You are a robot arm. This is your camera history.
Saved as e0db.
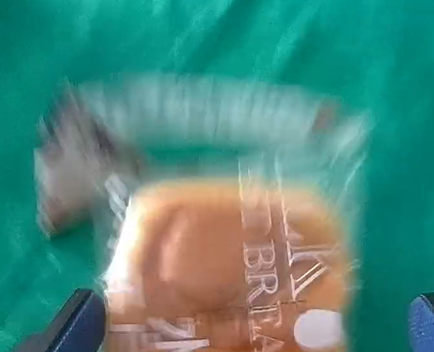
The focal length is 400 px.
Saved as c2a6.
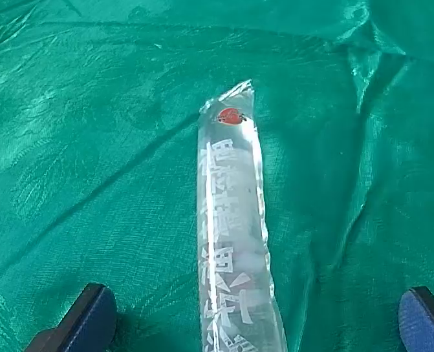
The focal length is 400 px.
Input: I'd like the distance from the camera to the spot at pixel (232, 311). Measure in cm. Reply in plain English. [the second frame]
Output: Maybe 10.3 cm.
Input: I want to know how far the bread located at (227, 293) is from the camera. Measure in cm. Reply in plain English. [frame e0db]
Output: The camera is 11.4 cm from the bread located at (227, 293).
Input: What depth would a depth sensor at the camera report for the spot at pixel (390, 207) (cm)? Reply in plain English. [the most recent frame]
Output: I'd estimate 12.8 cm.
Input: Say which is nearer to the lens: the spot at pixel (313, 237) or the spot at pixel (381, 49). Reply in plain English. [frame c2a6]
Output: It's the spot at pixel (313, 237).
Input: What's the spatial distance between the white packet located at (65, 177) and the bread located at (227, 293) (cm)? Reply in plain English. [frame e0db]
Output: I get 8.1 cm.
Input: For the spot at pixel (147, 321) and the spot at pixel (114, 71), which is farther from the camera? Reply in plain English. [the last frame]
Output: The spot at pixel (114, 71) is the farther one.
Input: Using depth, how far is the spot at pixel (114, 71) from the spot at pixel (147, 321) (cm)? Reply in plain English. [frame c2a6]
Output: Around 12.7 cm, point to point.
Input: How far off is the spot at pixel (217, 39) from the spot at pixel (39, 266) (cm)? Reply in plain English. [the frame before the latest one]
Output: Just about 15.7 cm.
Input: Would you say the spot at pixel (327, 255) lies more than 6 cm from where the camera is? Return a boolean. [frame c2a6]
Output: True
